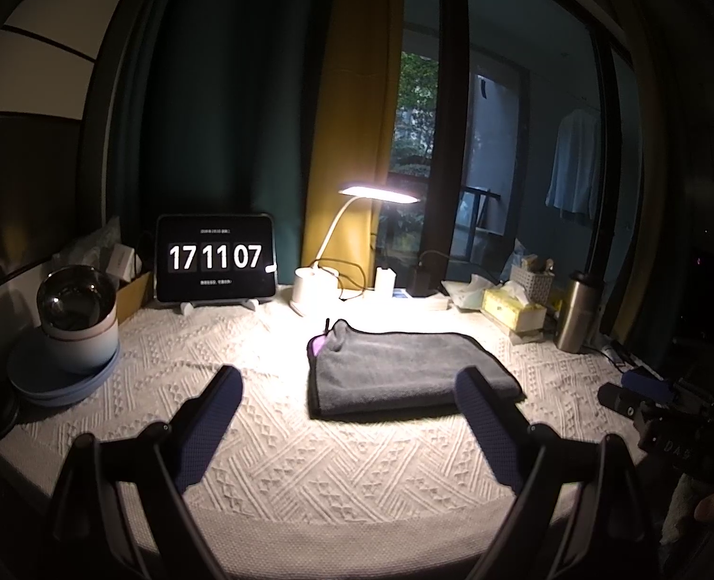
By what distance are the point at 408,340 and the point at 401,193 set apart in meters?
0.246

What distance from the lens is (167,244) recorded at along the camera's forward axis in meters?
0.474

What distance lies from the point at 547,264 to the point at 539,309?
0.223 m

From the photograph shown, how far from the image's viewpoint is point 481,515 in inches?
7.45

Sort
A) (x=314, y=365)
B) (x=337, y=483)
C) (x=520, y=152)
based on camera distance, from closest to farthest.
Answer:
(x=337, y=483) < (x=314, y=365) < (x=520, y=152)

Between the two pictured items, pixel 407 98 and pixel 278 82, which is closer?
pixel 278 82

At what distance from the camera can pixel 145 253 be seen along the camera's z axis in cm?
47.9

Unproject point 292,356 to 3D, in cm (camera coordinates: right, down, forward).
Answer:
(-9.4, 9.8, 41.4)

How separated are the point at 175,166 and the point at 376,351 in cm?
54.8

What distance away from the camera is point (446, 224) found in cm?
76.9

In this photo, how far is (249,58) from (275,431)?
66.4 centimetres

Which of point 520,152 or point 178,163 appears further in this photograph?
point 520,152

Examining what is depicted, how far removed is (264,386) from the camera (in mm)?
341

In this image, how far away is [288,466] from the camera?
9.22 inches

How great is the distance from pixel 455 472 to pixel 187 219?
23.92 inches

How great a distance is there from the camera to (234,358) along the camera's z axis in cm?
38.2

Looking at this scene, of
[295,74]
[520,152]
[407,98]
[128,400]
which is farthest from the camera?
[520,152]

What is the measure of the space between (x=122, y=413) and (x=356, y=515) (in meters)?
0.272

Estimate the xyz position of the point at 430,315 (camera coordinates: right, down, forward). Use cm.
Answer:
(16.2, 5.6, 62.5)

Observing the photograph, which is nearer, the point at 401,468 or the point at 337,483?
the point at 337,483

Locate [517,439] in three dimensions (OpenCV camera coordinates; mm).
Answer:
(48, 44, 68)

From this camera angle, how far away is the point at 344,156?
1.775 feet

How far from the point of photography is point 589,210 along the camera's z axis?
1.395 metres
